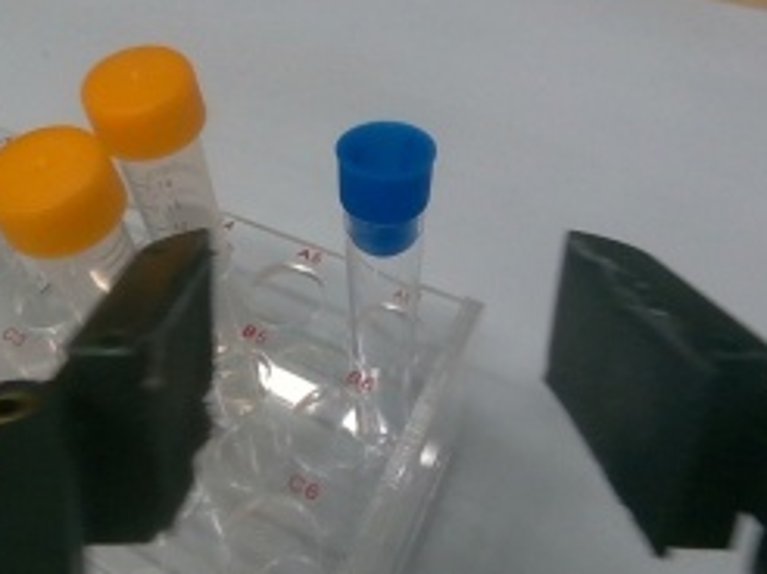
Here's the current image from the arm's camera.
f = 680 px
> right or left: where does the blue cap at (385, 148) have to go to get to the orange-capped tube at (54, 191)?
left
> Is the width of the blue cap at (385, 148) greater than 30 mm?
no
